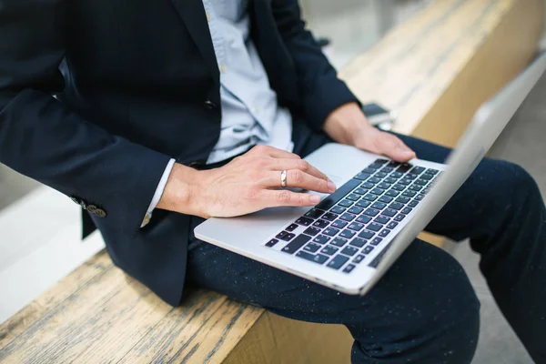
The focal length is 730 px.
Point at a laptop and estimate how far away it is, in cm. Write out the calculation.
Location: (366, 205)
Edge pixels: (257, 259), (543, 71)
Span in the image = √((543 - 257)² + (259 - 71)²) = 342 px
True span ≈ 40.2 cm
Distance = focal length · true span / span in the image = 730 · 40.2 / 342 = 85.8 cm
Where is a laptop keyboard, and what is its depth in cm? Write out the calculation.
Location: (357, 216)
Edge pixels: (291, 254), (431, 168)
Span in the image = √((431 - 291)² + (254 - 168)²) = 164 px
True span ≈ 20.0 cm
Distance = focal length · true span / span in the image = 730 · 20.0 / 164 = 89.0 cm
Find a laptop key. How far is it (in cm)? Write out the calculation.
Location: (338, 195)
Edge pixels: (318, 208), (358, 180)
Span in the image = √((358 - 318)² + (208 - 180)²) = 49 px
True span ≈ 6.4 cm
Distance = focal length · true span / span in the image = 730 · 6.4 / 49 = 95.3 cm
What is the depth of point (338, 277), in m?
0.777
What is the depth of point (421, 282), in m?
0.846
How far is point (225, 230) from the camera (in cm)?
88.6
